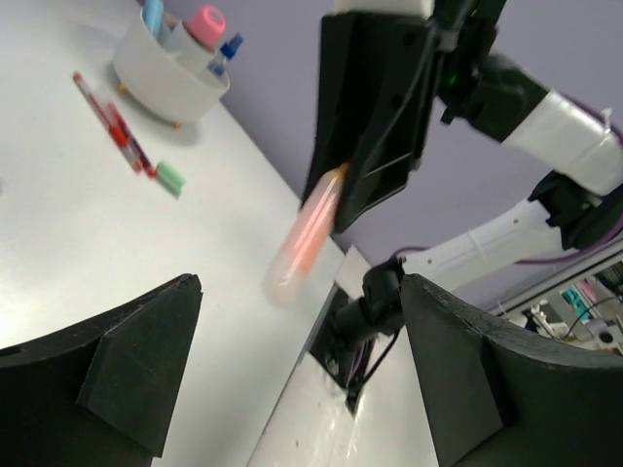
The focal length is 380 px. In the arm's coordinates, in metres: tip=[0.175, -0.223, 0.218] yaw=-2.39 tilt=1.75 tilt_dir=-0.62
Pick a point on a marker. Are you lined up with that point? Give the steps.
Marker: pixel (118, 135)
Going straight down, the gripper lands at: (52, 458)
Gap right in the image ≈ -0.111 m, ignoring height (the point only appears right of the landing spot because of the viewpoint)
Gap up in the image ≈ 0.331 m
Image right, in the arm's axes = (cos(yaw), sin(yaw)) = (cos(-2.39), sin(-2.39)) = (-0.731, -0.683)
Image up, in the arm's axes = (-sin(yaw), cos(yaw)) = (0.683, -0.731)
Move = gap right × image right + gap up × image up = -0.111 × (-0.731, -0.683) + 0.331 × (0.683, -0.731) = (0.307, -0.166) m
Goal = tip + move = (0.175, -0.223) + (0.307, -0.166) = (0.482, -0.389) m
Length of the move = √(0.307² + (-0.166)²) = 0.349 m
Lined up (within 0.02 m)? 0.349 ≥ 0.02, so no
